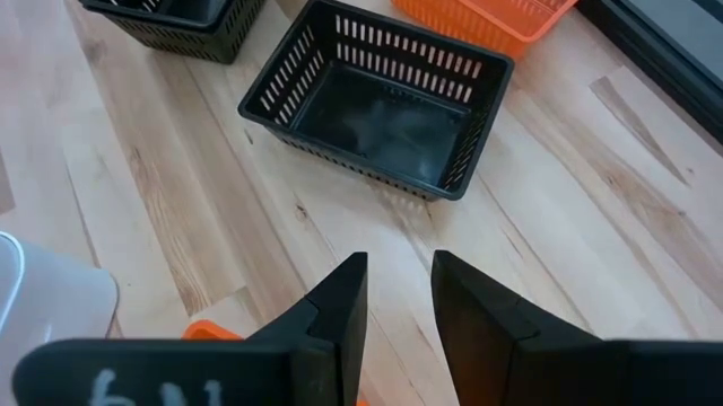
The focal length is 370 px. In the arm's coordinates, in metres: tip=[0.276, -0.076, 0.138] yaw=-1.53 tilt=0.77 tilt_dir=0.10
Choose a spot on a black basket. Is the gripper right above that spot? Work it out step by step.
Black basket: pixel (197, 28)
Going straight down, the gripper lands at: (395, 320)
Gap right in the picture ≈ -0.138 m
Gap up in the picture ≈ 0.196 m
Picture right, in the arm's axes = (cos(yaw), sin(yaw)) = (cos(-1.53), sin(-1.53)) = (0.041, -0.999)
Picture up, in the arm's axes = (-sin(yaw), cos(yaw)) = (0.999, 0.041)
Move = gap right * picture right + gap up * picture up = -0.138 * (0.041, -0.999) + 0.196 * (0.999, 0.041) = (0.190, 0.146) m
New position = tip + move = (0.276, -0.076) + (0.190, 0.146) = (0.466, 0.070) m
Distance to move = sqrt(0.190^2 + 0.146^2) = 0.240 m
Lined up (within 0.02 m)? 0.240 >= 0.02, so no
